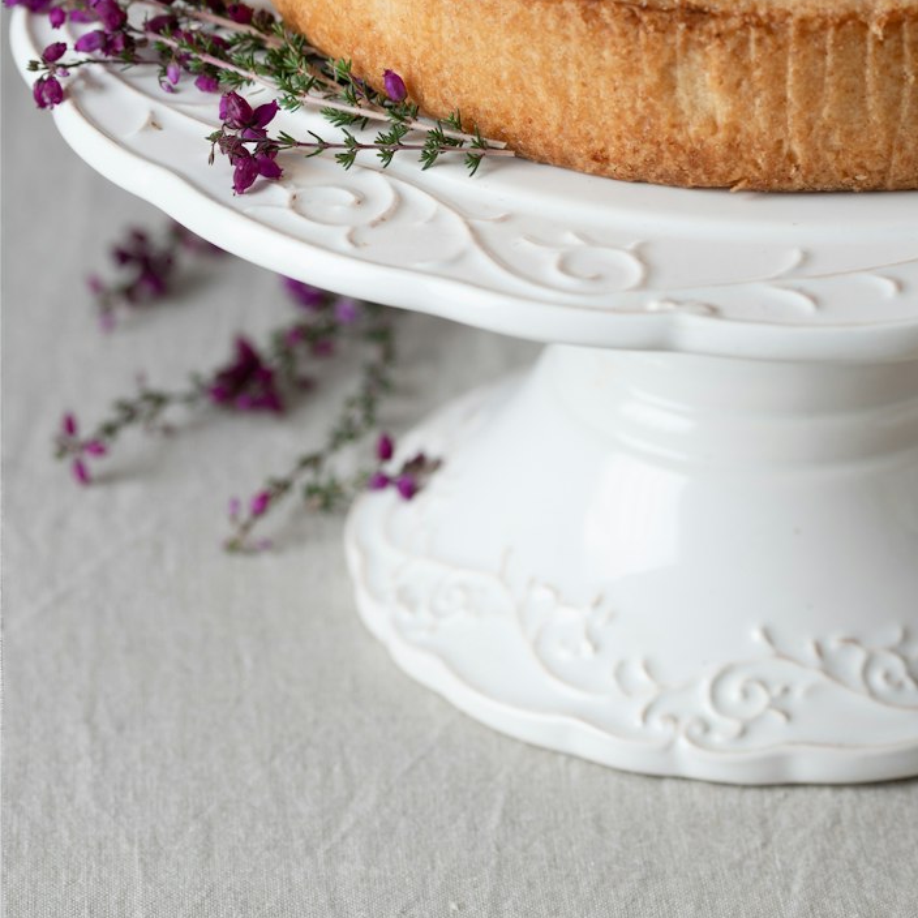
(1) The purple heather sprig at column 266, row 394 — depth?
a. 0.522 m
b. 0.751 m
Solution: b
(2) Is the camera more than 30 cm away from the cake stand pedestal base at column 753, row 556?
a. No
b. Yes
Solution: b
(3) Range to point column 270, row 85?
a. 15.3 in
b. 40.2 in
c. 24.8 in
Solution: c
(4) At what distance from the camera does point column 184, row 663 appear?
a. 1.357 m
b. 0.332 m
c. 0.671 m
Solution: c
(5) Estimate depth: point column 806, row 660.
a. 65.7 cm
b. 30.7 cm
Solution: a
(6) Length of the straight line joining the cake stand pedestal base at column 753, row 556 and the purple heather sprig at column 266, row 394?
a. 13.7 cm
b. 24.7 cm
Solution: a
